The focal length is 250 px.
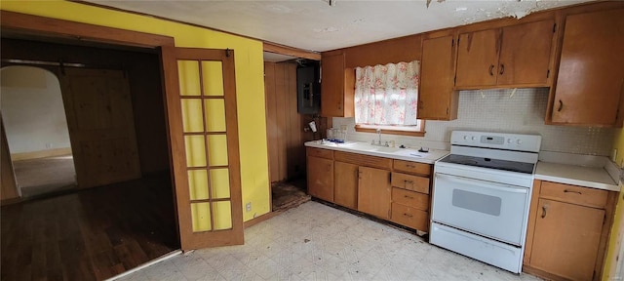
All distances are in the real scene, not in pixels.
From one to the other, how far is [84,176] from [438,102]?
547 centimetres

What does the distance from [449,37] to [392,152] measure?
129cm

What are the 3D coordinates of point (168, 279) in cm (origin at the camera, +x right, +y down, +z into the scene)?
(-119, 115, 210)

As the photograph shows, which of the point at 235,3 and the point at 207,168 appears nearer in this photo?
the point at 235,3

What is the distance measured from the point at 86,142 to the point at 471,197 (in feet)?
18.3

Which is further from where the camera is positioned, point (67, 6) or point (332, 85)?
point (332, 85)

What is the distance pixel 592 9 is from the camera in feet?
6.07

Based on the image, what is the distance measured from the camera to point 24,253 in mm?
2420

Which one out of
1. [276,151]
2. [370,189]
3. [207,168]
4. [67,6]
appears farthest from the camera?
[276,151]

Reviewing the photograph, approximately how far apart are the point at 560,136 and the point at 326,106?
2502 millimetres

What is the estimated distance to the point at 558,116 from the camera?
205 cm

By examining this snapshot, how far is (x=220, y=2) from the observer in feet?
5.96

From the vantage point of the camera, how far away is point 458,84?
2.51m

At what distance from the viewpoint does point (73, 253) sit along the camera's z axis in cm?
244

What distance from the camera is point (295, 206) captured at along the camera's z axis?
351 centimetres

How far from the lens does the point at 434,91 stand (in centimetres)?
267

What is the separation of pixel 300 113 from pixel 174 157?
2529mm

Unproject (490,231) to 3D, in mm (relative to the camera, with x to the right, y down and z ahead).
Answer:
(1544, 787, 2186)

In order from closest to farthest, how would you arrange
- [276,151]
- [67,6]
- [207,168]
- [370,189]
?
[67,6] < [207,168] < [370,189] < [276,151]

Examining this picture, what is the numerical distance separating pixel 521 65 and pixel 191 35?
2.94 meters

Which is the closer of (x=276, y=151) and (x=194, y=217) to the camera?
(x=194, y=217)

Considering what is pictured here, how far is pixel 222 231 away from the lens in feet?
8.39

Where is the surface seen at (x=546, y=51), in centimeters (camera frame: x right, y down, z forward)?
(190, -72, 205)
